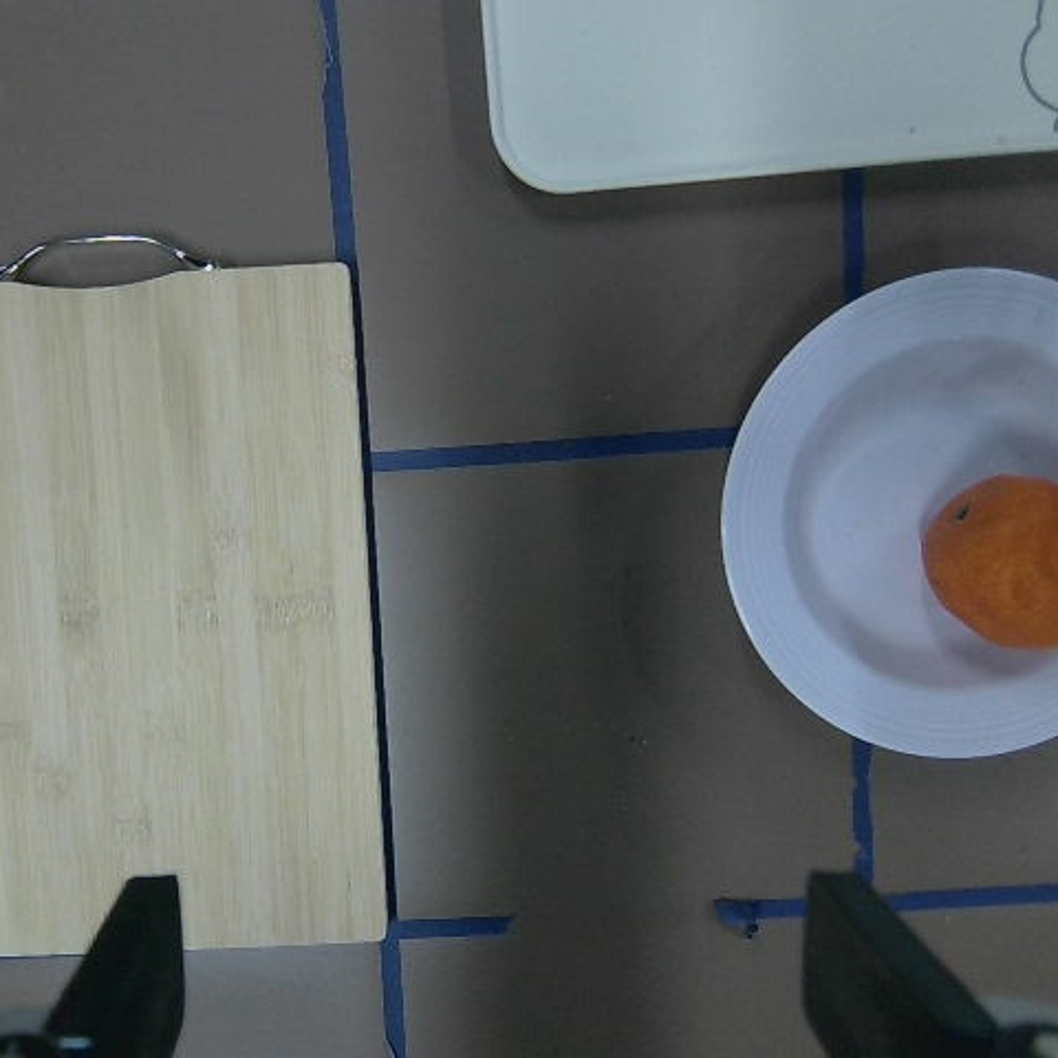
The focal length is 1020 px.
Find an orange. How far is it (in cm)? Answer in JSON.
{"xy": [1012, 549], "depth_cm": 43.9}
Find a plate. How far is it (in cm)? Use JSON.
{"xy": [951, 380], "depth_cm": 47.3}
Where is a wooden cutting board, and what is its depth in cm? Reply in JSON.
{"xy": [113, 474], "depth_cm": 48.8}
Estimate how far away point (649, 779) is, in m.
0.510
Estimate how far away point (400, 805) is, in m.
0.513
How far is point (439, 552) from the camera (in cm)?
50.0
